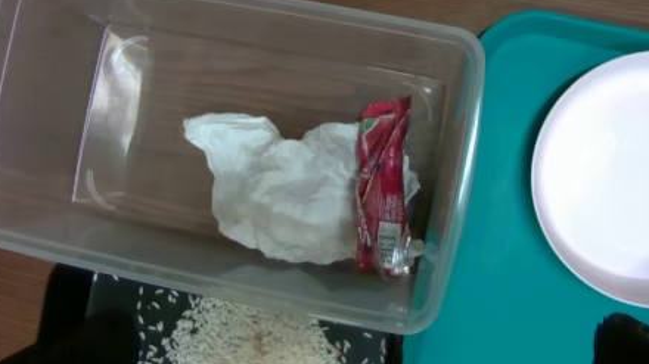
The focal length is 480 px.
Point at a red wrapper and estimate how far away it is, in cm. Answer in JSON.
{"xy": [385, 117], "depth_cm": 36.2}
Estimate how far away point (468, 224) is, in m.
0.376
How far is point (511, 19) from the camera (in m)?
0.366
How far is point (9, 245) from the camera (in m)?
0.298
